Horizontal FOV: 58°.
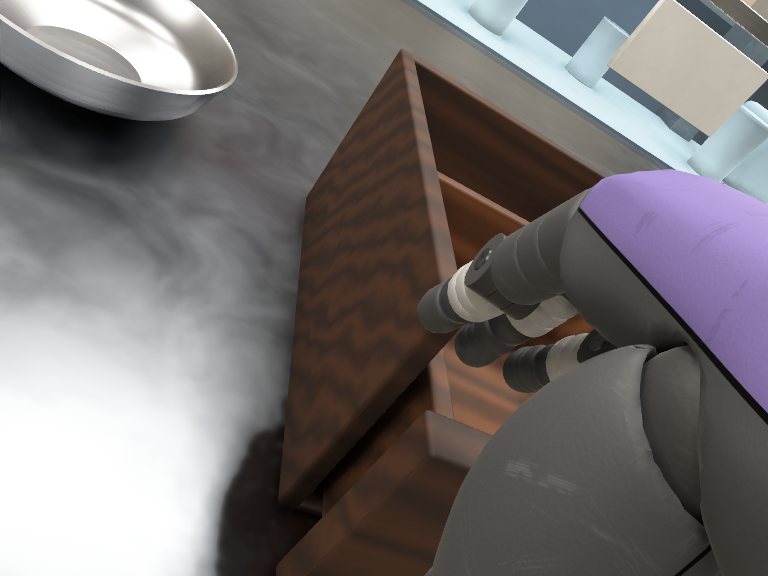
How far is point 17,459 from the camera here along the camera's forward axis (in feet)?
0.834

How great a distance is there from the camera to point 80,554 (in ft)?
0.797

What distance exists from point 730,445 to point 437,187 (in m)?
0.250

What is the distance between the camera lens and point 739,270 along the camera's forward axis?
80mm

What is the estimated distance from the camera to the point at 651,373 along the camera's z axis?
0.269 feet

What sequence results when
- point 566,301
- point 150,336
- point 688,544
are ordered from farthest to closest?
1. point 150,336
2. point 566,301
3. point 688,544

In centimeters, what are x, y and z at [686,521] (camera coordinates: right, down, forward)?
(3.3, 2.5, 7.5)

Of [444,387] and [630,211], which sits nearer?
[630,211]

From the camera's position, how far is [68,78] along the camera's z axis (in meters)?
0.379

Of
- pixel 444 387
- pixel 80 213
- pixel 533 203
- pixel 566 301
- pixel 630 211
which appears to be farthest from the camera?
pixel 533 203

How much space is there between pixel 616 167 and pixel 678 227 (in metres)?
1.124

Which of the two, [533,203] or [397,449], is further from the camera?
[533,203]

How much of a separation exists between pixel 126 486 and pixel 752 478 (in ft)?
0.837

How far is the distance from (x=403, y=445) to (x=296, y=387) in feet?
0.415

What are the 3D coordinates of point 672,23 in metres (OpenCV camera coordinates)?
(0.482, -0.442, 1.152)

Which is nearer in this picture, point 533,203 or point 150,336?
point 150,336

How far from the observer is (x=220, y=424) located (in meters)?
0.317

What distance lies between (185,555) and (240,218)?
0.759 ft

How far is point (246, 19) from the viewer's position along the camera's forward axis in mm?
692

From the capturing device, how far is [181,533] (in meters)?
0.269

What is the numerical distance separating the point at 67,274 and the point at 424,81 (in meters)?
0.247

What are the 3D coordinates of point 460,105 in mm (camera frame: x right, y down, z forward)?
(51, -121, 456)

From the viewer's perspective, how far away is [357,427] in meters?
0.273
